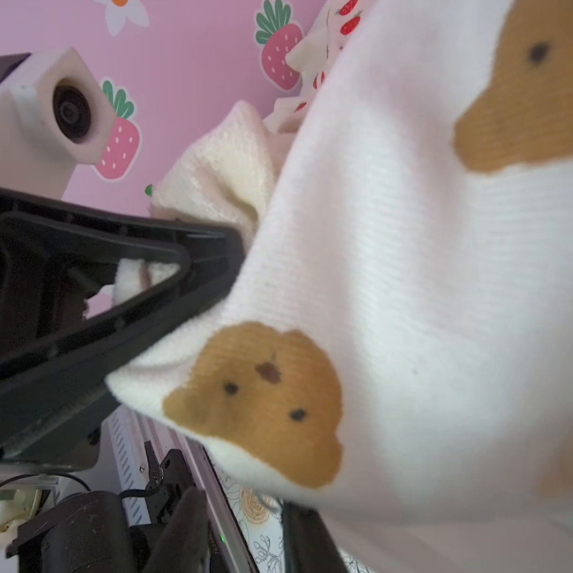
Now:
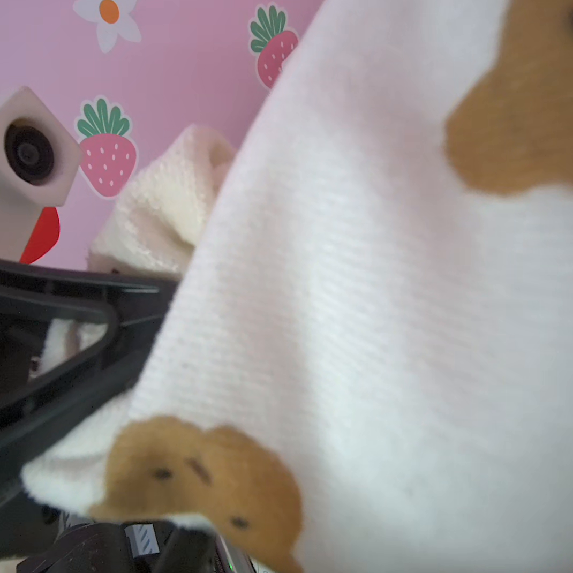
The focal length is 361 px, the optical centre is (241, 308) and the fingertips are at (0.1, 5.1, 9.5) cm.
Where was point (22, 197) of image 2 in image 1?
[65, 153]
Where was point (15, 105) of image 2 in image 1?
[63, 65]
